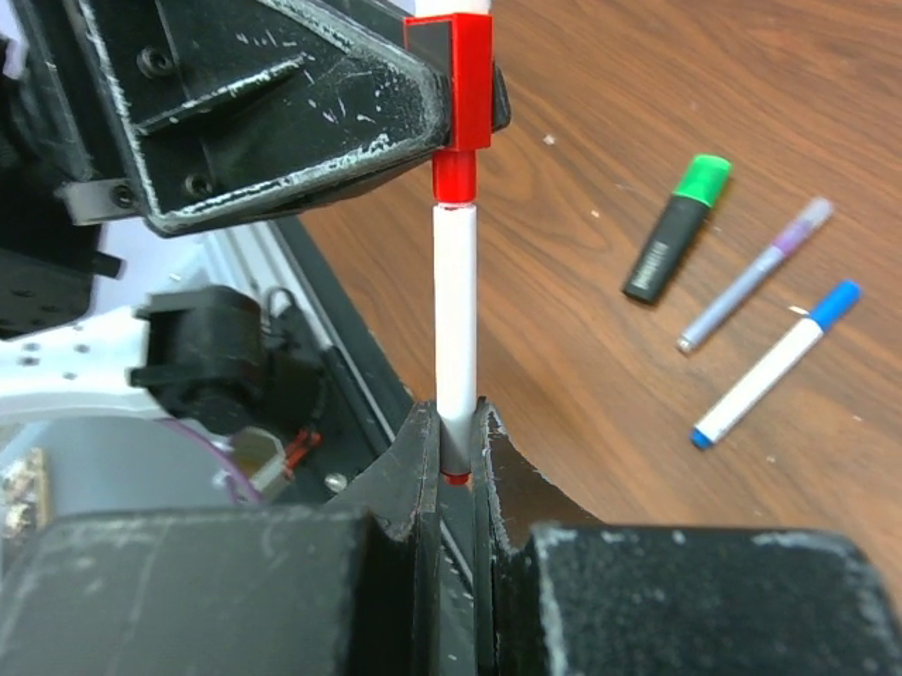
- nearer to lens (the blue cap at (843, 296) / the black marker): blue cap
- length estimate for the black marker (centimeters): 11
